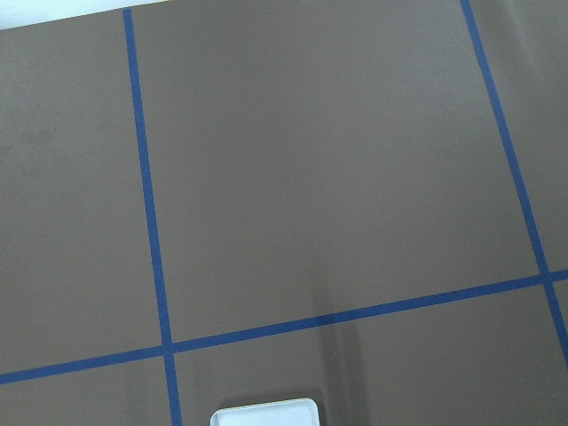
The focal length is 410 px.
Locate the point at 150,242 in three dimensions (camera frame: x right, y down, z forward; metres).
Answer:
(-0.145, 0.029, 0.446)

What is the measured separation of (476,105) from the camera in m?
0.468

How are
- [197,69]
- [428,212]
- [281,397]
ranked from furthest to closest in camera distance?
[197,69]
[428,212]
[281,397]

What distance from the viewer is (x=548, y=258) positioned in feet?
1.427

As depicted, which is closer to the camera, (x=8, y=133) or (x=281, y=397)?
(x=281, y=397)

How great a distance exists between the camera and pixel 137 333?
0.429 m

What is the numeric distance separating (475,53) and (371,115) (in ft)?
0.477

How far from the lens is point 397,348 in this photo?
0.422 metres

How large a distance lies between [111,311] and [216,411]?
15.0 centimetres

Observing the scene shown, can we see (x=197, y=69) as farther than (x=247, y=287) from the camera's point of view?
Yes

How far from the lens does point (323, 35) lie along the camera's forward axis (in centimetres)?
48.7

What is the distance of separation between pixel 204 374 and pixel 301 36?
393 mm

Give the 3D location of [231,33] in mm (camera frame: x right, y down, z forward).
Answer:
(-63, -216, 489)

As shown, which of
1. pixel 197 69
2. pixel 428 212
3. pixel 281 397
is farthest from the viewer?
pixel 197 69

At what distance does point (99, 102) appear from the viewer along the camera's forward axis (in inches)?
18.76

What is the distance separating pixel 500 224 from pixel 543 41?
229 millimetres

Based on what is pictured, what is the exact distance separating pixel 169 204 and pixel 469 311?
33.7 centimetres

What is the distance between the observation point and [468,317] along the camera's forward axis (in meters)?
0.426

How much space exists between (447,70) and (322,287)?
28.8 cm

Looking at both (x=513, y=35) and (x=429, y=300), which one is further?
(x=513, y=35)

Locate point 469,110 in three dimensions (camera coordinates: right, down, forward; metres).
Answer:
(0.209, -0.119, 0.467)

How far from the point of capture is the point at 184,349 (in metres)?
0.425

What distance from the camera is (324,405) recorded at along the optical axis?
1.355ft
